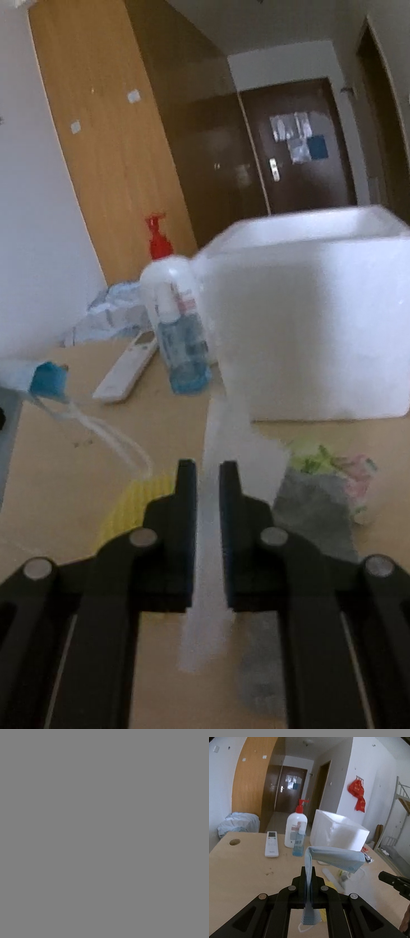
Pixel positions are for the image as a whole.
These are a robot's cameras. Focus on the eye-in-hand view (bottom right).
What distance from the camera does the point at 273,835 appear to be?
423 millimetres

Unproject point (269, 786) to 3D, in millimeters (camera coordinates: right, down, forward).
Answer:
(-809, -1076, 1633)

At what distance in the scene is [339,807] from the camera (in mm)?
1571

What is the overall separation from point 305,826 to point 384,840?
6.271ft

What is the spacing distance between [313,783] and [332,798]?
168.2cm

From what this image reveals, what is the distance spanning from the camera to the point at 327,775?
6.426 feet

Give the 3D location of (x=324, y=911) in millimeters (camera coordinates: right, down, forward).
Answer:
(36, 175, 174)

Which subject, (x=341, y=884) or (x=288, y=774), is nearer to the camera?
(x=341, y=884)

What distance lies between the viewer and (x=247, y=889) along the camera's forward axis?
7.05 inches

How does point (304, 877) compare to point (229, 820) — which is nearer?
point (304, 877)

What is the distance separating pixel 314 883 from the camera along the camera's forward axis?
83mm

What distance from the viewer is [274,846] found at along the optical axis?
347 millimetres

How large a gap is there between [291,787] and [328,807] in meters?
2.411

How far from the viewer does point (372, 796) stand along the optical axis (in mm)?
1583

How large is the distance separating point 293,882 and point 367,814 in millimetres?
2203

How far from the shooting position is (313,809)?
2952 mm

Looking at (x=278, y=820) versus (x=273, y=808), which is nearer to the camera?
(x=278, y=820)

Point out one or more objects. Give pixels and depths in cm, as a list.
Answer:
- white remote (271, 844): 35.3 cm
- wooden table (234, 876): 19.5 cm
- folded light-blue face mask (335, 856): 11.2 cm
- pump bottle (296, 828): 35.2 cm
- small blue bottle (299, 843): 33.6 cm
